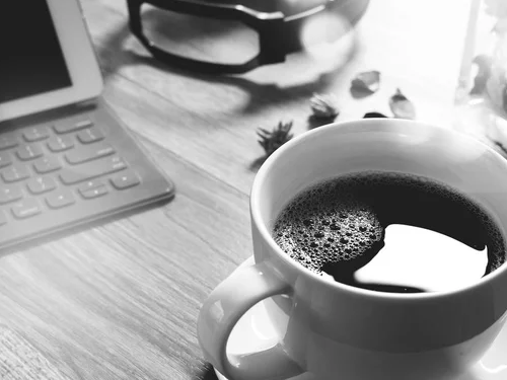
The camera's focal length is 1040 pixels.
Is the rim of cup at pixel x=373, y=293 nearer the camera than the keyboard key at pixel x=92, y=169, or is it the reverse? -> Looking at the rim of cup at pixel x=373, y=293 and the keyboard key at pixel x=92, y=169, what sits nearer the lens is the rim of cup.
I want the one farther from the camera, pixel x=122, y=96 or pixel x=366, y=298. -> Depth comparison of pixel x=122, y=96 and pixel x=366, y=298: the farther is pixel x=122, y=96.
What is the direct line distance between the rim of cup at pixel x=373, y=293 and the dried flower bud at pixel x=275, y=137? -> The actual distance between the rim of cup at pixel x=373, y=293 and the dried flower bud at pixel x=275, y=137 is close to 6.8 inches.
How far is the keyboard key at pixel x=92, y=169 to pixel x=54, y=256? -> A straight line from the keyboard key at pixel x=92, y=169 to pixel x=54, y=256 would be 2.1 inches long.
